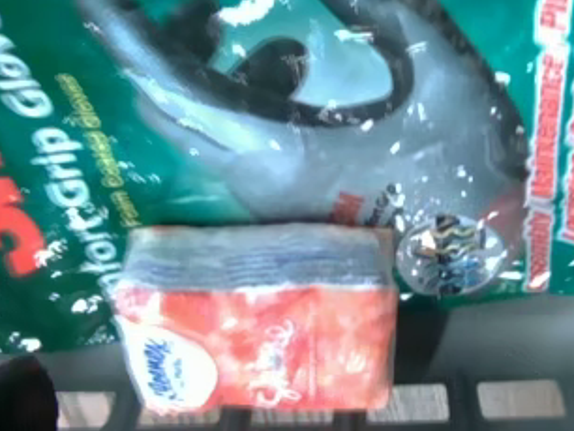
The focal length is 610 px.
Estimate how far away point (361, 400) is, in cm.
17.5
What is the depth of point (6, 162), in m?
0.164
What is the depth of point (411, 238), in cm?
17.8
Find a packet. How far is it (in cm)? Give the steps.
Pixel: (254, 304)
Endpoints: (117, 321), (395, 316)
Span in the image = √((395 - 117)² + (321 - 316)²) = 278 px
Actual span ≈ 7.3 cm
Distance from the camera = focal length · actual span / span in the image = 610 · 7.3 / 278 = 16.0 cm
